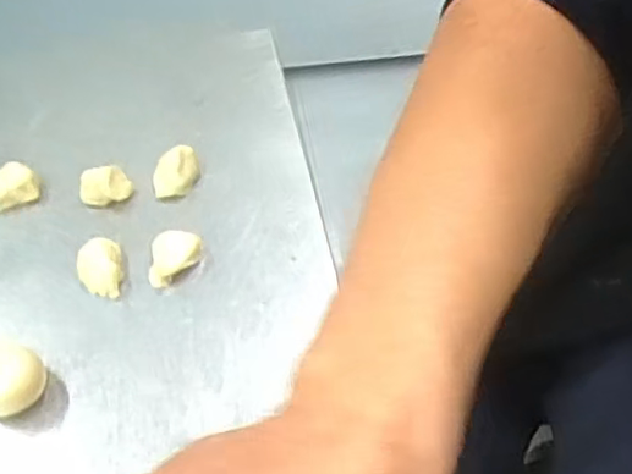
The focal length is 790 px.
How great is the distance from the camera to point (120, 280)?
1.314 ft

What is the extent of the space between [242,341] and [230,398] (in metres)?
0.031

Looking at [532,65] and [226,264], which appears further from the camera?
[226,264]

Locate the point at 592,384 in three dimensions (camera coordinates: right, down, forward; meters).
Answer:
(0.120, 0.064, 0.350)

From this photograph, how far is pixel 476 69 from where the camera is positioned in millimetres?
311

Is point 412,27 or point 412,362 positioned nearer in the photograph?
point 412,362

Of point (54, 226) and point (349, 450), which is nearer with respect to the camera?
point (349, 450)

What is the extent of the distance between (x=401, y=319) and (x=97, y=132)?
268 millimetres

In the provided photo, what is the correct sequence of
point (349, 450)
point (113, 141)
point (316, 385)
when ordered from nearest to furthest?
point (349, 450)
point (316, 385)
point (113, 141)

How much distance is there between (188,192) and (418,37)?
1800mm

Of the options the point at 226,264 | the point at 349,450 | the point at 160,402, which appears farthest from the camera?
the point at 226,264

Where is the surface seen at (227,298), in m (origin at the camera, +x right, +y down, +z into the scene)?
(-0.045, 0.031, 0.402)

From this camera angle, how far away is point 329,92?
192.8 cm

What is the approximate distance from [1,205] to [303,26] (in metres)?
1.476

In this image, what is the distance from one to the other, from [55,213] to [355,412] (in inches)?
9.92

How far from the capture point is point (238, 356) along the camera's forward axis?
0.383 meters

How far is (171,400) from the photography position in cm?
36.7

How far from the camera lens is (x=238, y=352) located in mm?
384

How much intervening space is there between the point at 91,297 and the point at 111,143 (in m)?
0.106

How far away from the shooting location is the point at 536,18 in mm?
311

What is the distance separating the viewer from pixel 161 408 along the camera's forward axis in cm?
36.6

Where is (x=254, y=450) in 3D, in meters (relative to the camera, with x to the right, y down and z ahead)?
(-0.018, 0.064, 0.237)

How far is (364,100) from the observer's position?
1963 millimetres
